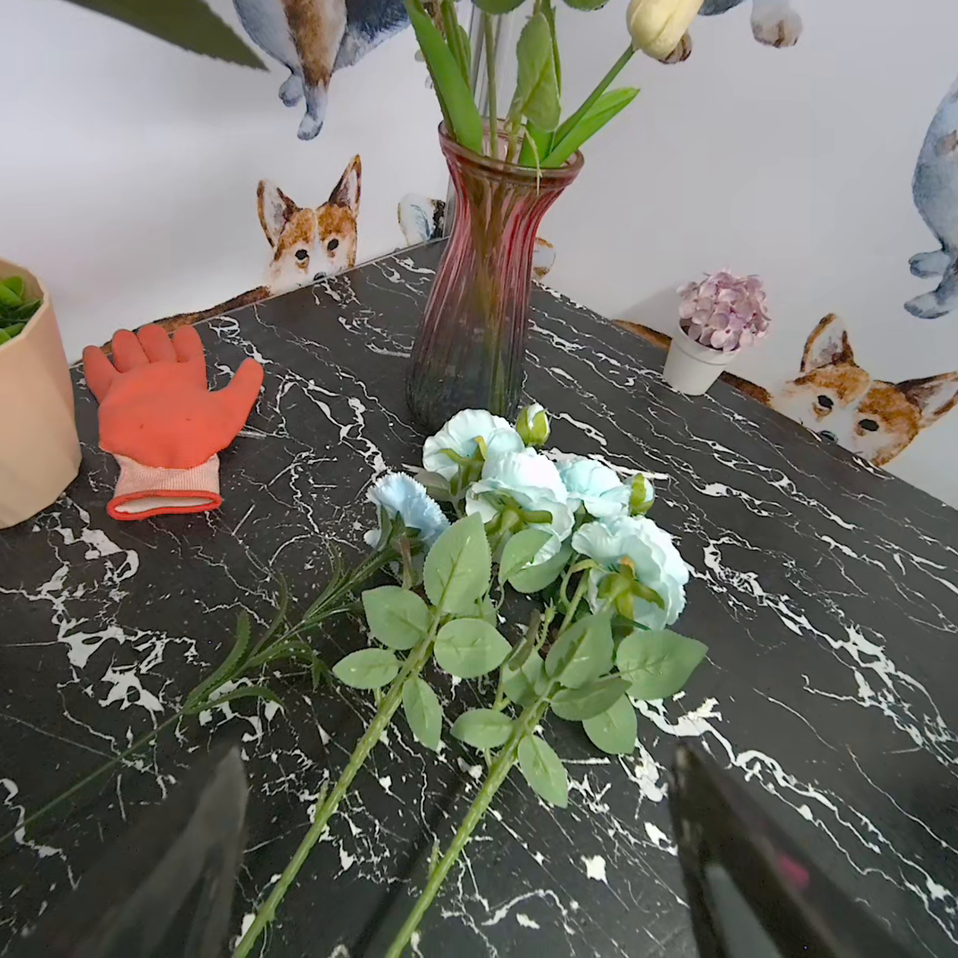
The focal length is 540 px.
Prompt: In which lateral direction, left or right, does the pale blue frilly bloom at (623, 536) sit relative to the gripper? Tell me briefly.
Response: Right, I think.

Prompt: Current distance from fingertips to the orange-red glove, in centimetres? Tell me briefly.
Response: 37.5 cm in a straight line.

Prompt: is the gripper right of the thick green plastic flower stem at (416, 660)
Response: yes

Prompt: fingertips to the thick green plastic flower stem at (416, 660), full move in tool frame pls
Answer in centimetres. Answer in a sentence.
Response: Move 2.4 cm to the left, 12.1 cm down and 14.4 cm forward.

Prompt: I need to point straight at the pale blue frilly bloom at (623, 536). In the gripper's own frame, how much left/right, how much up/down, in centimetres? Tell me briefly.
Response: Move 10.2 cm to the right and 10.1 cm down.

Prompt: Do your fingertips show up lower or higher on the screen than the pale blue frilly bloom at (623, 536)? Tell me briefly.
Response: The fingertips are lower in the photo.

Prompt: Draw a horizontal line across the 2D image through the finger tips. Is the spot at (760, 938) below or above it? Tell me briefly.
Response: In the 2D image, the spot at (760, 938) is below the finger tips.

